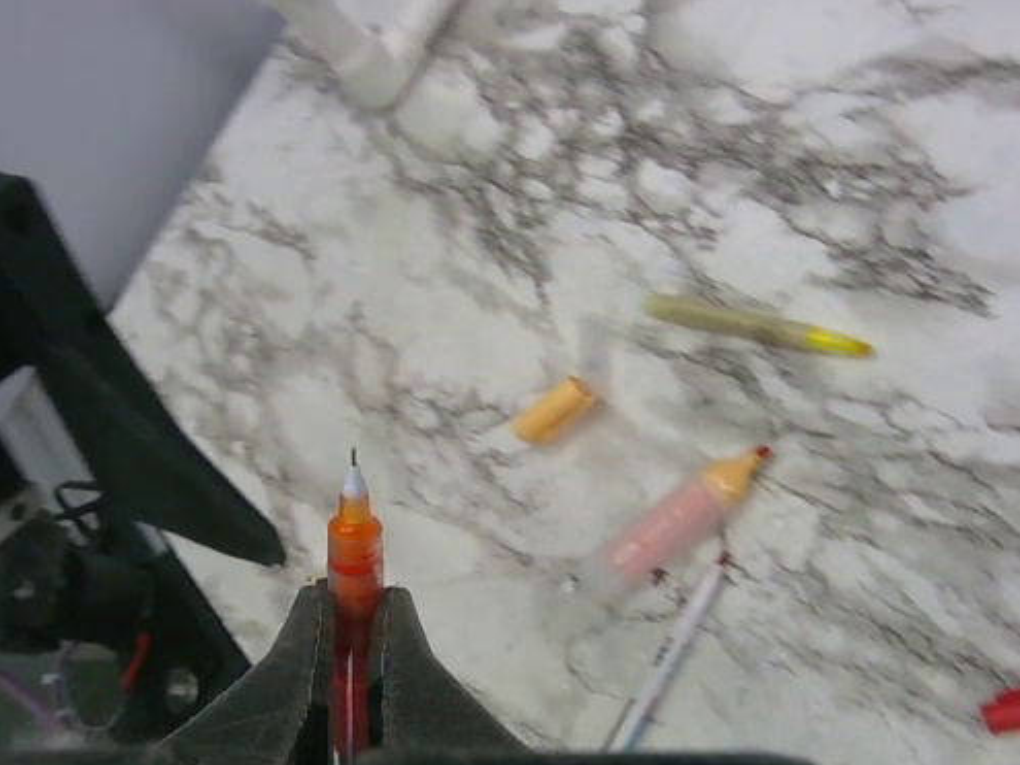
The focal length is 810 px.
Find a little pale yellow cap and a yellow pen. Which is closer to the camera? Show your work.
Little pale yellow cap: at (561, 407), depth ≈ 40.6 cm
Yellow pen: at (775, 330), depth ≈ 36.2 cm
Depths: 36.2 < 40.6
Closer to the camera: yellow pen
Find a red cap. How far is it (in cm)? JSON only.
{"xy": [1018, 708], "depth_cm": 28.4}
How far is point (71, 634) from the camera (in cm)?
52.9
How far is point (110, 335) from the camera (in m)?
0.22
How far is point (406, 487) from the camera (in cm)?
47.6
